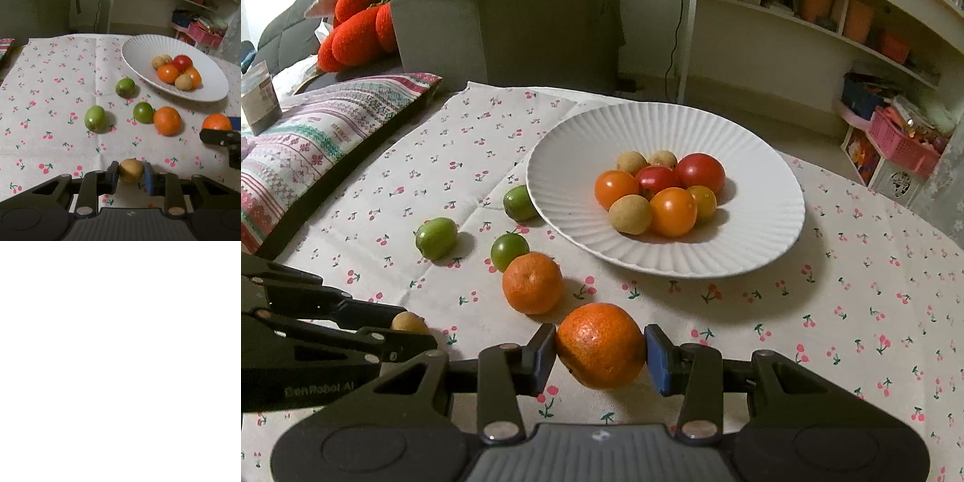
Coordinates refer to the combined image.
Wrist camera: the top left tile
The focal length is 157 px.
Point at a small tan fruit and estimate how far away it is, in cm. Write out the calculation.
Position in the image: (131, 170)
Edge pixels: (131, 158), (131, 183)
Size in pixels = 183 - 158 = 25 px
Actual size ~ 2.4 cm
Depth = focal length * actual size / size in pixels = 157 * 2.4 / 25 = 15.1 cm
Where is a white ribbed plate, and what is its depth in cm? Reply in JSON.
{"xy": [139, 51], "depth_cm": 27.5}
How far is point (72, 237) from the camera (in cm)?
4.2
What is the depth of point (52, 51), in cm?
28.1
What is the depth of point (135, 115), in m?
0.206
